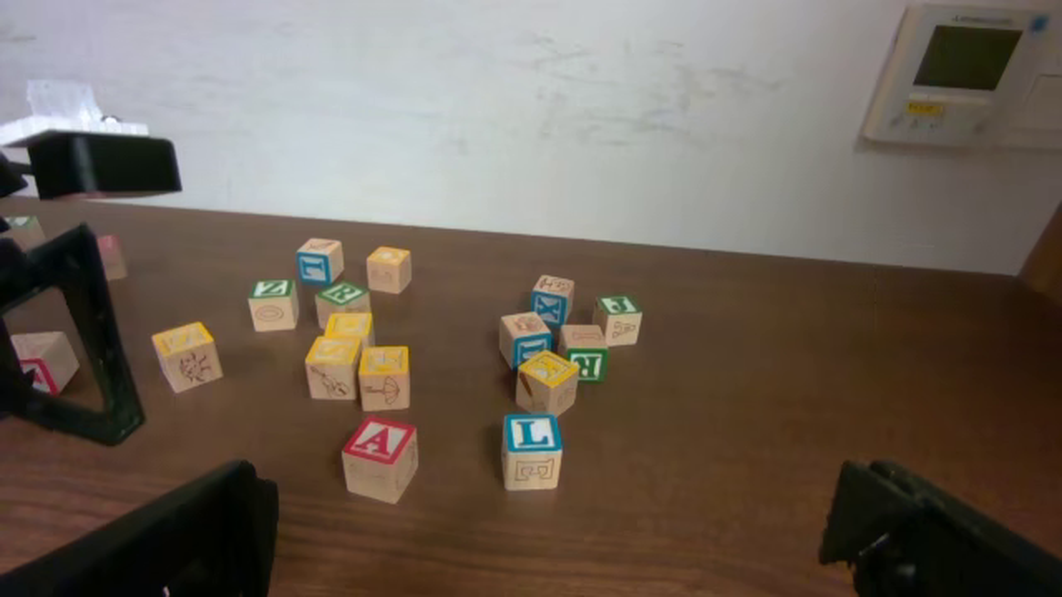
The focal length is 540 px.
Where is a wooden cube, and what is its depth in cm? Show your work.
Location: (382, 446)
Edges: (370, 496), (389, 422)
Size in the image = sqrt((389 - 370)**2 + (496 - 422)**2) = 76 px
Real size ~ 4.0 cm
Distance = focal length * real size / size in the image = 540 * 4.0 / 76 = 28.4 cm
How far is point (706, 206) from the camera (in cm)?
61.6
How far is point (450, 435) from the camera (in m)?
0.340
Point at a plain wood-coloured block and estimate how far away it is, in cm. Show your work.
Location: (389, 264)
Edges: (389, 247), (389, 292)
Size in the image = 292 - 247 = 45 px
Real size ~ 4.1 cm
Distance = focal length * real size / size in the image = 540 * 4.1 / 45 = 49.2 cm
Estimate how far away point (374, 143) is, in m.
0.588
